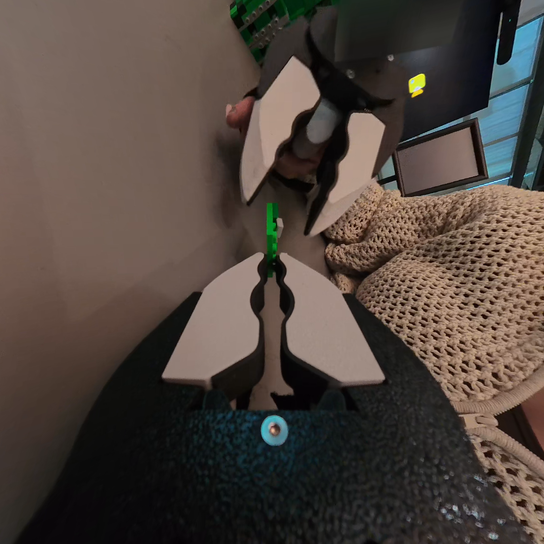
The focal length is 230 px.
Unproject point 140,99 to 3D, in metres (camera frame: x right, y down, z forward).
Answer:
(-0.066, -0.088, 0.116)

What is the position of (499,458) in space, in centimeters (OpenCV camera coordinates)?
(14.6, 11.9, 14.6)

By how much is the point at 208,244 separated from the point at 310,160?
0.396ft

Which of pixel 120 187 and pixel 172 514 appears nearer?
pixel 172 514

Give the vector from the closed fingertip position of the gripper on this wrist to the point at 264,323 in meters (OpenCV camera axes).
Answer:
(-0.006, 0.048, 0.030)

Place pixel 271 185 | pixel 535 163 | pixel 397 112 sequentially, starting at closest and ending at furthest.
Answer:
1. pixel 397 112
2. pixel 271 185
3. pixel 535 163

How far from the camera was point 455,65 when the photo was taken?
2105mm

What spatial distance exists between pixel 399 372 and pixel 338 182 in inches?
4.02

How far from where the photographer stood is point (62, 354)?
7.1 centimetres

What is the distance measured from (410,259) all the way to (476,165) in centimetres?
103.1

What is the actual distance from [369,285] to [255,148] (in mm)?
198

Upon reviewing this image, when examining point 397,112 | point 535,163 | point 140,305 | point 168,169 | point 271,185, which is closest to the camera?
point 140,305

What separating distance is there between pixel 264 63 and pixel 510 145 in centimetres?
557.6

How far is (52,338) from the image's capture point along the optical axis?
0.229ft

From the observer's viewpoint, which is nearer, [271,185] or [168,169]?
[168,169]

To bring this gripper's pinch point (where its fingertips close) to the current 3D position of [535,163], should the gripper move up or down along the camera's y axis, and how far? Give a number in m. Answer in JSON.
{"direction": "up", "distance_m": 1.591}

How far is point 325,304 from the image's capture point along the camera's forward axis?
90 mm

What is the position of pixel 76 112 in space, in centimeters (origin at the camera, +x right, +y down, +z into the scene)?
(-7.6, -6.2, 8.8)

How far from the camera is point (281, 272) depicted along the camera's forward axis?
0.121 meters

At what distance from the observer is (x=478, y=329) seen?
0.586 ft

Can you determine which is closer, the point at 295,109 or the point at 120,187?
the point at 120,187

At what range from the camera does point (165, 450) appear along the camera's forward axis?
46 mm

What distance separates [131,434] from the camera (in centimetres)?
5.2

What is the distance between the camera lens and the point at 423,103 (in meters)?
2.346

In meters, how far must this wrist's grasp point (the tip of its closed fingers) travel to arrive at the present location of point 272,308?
0.059

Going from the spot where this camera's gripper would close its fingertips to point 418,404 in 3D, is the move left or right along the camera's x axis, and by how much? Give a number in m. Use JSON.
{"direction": "right", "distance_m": 0.037}
